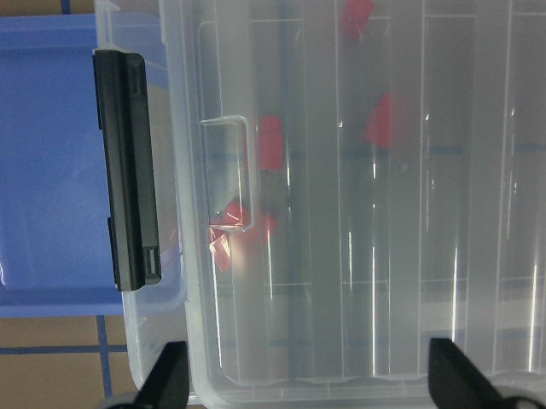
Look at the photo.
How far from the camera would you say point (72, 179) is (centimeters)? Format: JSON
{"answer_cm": 46.1}
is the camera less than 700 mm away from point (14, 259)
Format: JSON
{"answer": true}
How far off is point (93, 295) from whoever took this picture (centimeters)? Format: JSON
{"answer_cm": 47.7}
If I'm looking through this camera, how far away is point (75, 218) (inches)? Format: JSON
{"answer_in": 18.5}
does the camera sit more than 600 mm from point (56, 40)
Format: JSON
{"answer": false}
